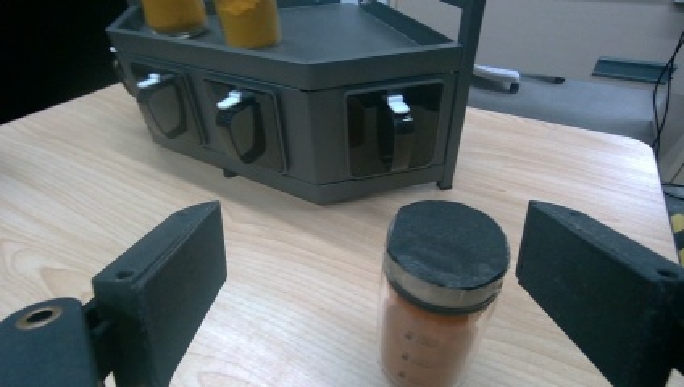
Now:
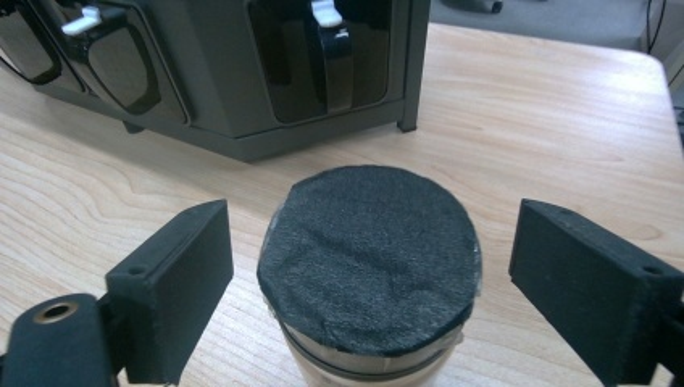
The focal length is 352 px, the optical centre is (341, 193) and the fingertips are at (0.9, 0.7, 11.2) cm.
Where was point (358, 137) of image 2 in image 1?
[406, 192]
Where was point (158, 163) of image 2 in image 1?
[250, 202]
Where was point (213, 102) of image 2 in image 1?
[307, 154]
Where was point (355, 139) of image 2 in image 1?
[404, 193]
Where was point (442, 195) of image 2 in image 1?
[486, 218]
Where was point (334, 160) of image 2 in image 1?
[388, 207]
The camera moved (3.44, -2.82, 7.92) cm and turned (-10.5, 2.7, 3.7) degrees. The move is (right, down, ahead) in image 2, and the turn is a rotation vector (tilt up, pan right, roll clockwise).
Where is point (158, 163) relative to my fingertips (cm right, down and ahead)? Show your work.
Same point in image 1: (250, 202)
Lens distortion: small
With the camera's turn undone = (250, 202) rotated by (10.5, -2.7, -3.7) degrees = (230, 143)
Disparity in x = 230 - 158 = 72 px
Pixels from centre = 230 - 341 = -111 px
Depth = (focal length × move right - pixels from centre × move ahead) / disparity = (352 × 3.44 - (-111) × 7.92) / 72 = (1210.88 - (-879.12)) / 72 = 2090 / 72 = 29.0 cm
Right of the camera = (x - centre x) × depth / focal length = (158 - 341) × 29.0 / 352 = -15.1 cm
Down from the camera = (y - centre y) × depth / focal length = (163 - 193) × 29.0 / 352 = -2.5 cm
From the fingertips = (right, down, depth) - fingertips = (-15.1, -2.5, 29.0) - (0.9, 0.7, 11.2) = (-16.0, -3.2, 17.8) cm
Between the fingers? no
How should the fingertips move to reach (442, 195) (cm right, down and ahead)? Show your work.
Same point in image 1: (486, 218)
Lens distortion: small
With the camera's turn undone = (486, 218) rotated by (10.5, -2.7, -3.7) degrees = (467, 145)
Disparity in y = 145 - 195 = -50 px
Pixels from centre = 145 - 193 = -48 px
Depth = (focal length × move down - pixels from centre × move ahead) / disparity = (352 × (-2.82) - (-48) × 7.92) / (-50) = (-992.64 - (-380.16)) / (-50) = -612.48 / (-50) = 12.2 cm
Right of the camera = (x - centre x) × depth / focal length = (442 - 341) × 12.2 / 352 = 3.5 cm
Down from the camera = (y - centre y) × depth / focal length = (195 - 193) × 12.2 / 352 = 0.1 cm
From the fingertips = (right, down, depth) - fingertips = (3.5, 0.1, 12.2) - (0.9, 0.7, 11.2) = (2.6, -0.6, 1.0) cm
Between the fingers? maybe
